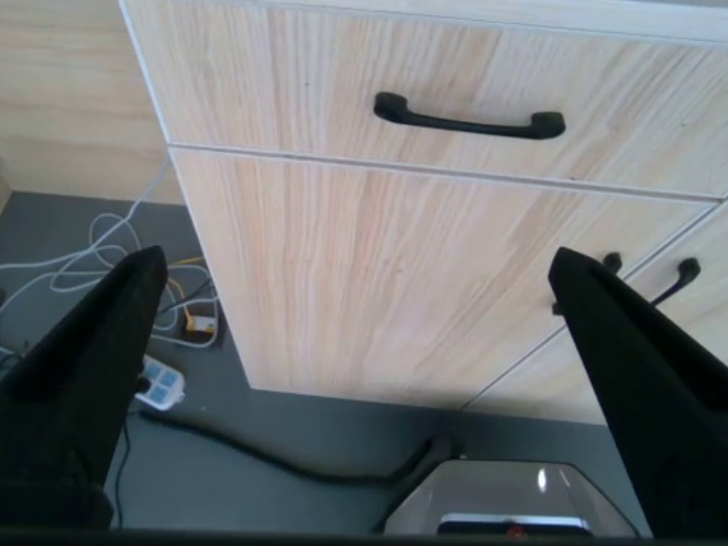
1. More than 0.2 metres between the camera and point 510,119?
yes
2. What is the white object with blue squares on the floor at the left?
It looks like a power strip.
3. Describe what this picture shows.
Two dark gripper fingers are in front of a light wood-grain cabinet with black handles, with cables and a shiny silver object on the grey floor below.
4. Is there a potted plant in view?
No, there is no potted plant in view.
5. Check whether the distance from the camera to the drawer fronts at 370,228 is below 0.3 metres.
no
